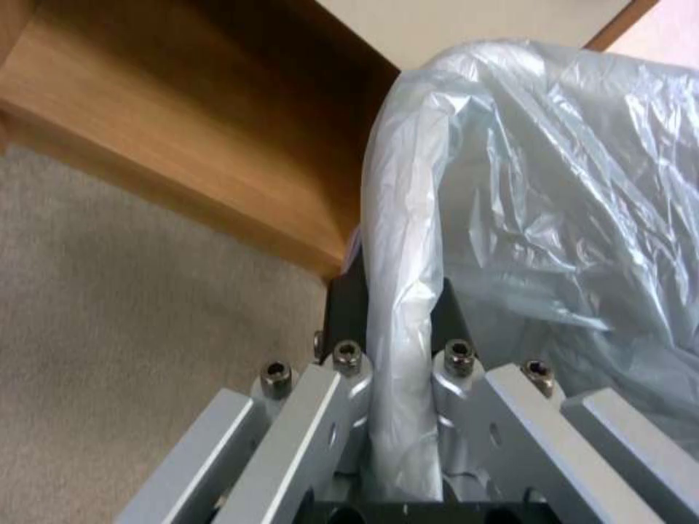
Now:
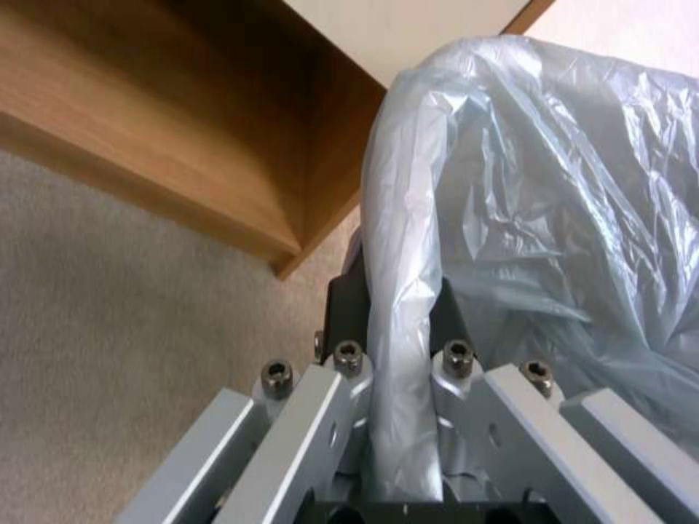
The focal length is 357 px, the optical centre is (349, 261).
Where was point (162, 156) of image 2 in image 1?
[227, 178]
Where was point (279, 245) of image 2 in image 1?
[329, 259]
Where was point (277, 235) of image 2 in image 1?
[332, 251]
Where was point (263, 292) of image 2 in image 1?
[317, 306]
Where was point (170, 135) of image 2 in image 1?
[234, 157]
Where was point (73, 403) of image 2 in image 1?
[150, 410]
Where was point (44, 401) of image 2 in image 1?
[126, 407]
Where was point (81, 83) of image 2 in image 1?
[158, 113]
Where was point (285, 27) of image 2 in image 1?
[335, 48]
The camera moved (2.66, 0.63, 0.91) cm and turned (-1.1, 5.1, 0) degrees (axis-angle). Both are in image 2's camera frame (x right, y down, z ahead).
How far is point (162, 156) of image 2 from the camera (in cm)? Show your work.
Match in image 1: (227, 178)
Lens distortion: small, but non-square pixels can throw off triangulation
Depth: about 37.5 cm
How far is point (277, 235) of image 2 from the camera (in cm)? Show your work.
Match in image 1: (332, 251)
Lens distortion: small
Without the rotation = (332, 251) rotated by (1.1, -5.1, 0) degrees = (300, 244)
Disparity in x = 300 - 277 = 23 px
Pixels from centre = 300 - 349 = -49 px
Depth = (focal length * move right - pixels from centre * move ahead) / disparity = (357 * 2.66 - (-49) * 0.91) / 23 = (949.62 - (-44.59)) / 23 = 994.21 / 23 = 43.2 cm
